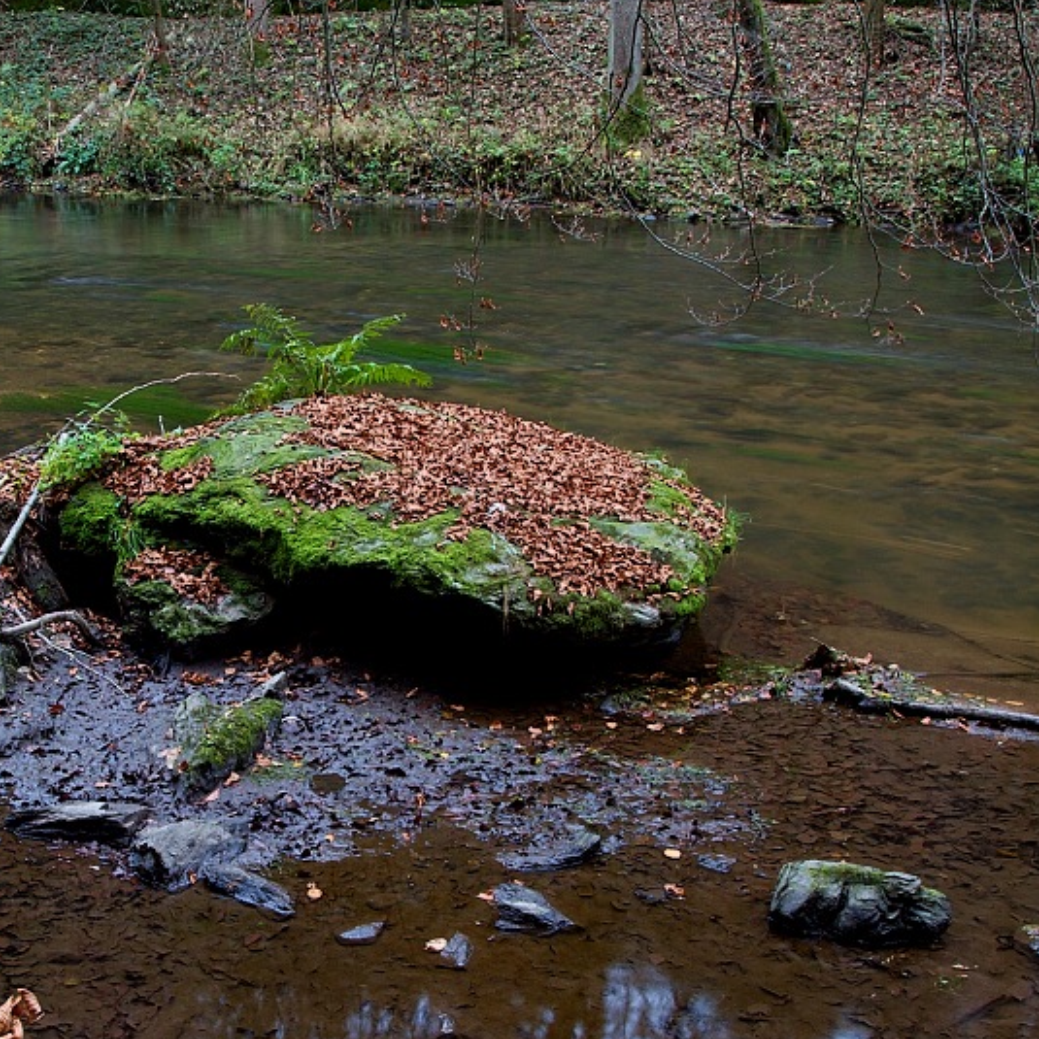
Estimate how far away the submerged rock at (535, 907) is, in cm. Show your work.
Endpoints: (495, 915), (576, 923)
Actual size: about 26.9 cm
Apparent size = sqrt((576 - 495)^2 + (923 - 915)^2) = 81 px
Focal length: about 1420 px
Depth = focal length * actual size / apparent size = 1420 * 26.9 / 81 = 471.6 cm
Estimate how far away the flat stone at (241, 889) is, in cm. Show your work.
Endpoints: (201, 868), (294, 909)
Actual size: about 35.0 cm
Apparent size = sqrt((294 - 201)^2 + (909 - 868)^2) = 102 px
Depth = focal length * actual size / apparent size = 1420 * 35.0 / 102 = 487.3 cm
